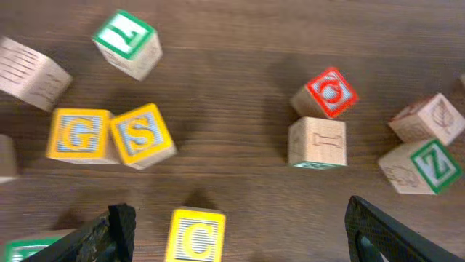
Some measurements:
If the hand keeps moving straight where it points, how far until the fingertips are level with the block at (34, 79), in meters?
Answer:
0.075 meters
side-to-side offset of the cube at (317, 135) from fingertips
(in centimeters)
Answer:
5.7 centimeters to the right
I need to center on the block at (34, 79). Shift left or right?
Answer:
left
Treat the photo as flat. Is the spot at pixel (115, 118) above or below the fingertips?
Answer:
above
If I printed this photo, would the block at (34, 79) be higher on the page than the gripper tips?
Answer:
yes
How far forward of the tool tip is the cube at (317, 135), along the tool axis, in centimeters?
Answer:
7.0 centimeters
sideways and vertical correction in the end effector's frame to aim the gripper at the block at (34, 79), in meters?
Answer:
0.124 meters to the left; 0.037 meters up
